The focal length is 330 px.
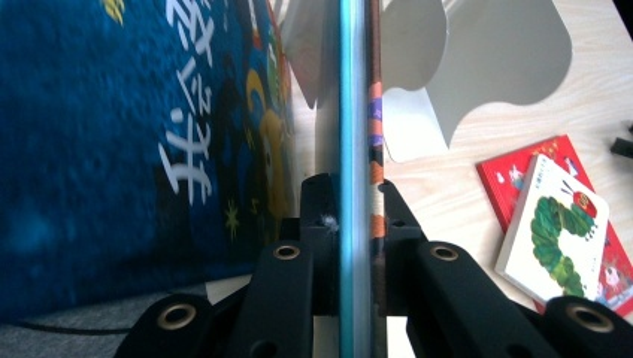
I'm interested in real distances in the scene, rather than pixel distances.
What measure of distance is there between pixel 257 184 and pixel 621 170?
59.7 centimetres

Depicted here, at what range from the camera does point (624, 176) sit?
1.642 ft

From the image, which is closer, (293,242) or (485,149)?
(293,242)

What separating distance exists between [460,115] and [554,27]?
12.9 cm

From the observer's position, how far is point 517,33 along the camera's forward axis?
297 millimetres

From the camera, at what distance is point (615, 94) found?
1.798 feet

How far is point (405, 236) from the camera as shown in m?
0.08

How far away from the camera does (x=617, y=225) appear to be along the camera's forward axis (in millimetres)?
467

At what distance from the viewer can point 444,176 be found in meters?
0.40

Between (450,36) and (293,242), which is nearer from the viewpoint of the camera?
(293,242)

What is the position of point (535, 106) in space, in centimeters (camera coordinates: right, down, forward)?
(32.8, -10.9, 48.2)

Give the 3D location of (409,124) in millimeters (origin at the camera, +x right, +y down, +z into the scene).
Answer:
(116, -68, 404)

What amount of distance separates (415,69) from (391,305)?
0.29 meters

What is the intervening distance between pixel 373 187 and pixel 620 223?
1.926ft

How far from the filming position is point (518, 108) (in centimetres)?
47.1

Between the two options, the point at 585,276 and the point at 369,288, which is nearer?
the point at 369,288

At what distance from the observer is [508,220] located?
0.40 metres
